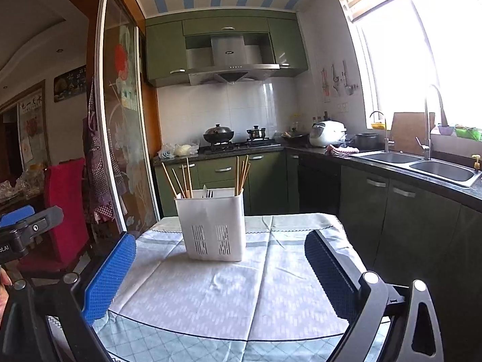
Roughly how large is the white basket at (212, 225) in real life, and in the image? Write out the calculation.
Actual span ≈ 14.0 cm
Edges: (181, 227), (244, 223)
Span in pixels = √((244 - 181)² + (227 - 223)²) = 63 px
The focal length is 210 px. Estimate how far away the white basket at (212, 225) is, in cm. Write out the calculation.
Distance from the camera = focal length × actual span / span in pixels = 210 × 14.0 / 63 = 46.7 cm
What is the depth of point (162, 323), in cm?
27.8
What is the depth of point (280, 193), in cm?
207.0
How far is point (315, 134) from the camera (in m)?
1.608
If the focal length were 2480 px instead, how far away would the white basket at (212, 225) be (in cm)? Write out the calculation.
Distance from the camera = focal length × actual span / span in pixels = 2480 × 14.0 / 63 = 551.1 cm
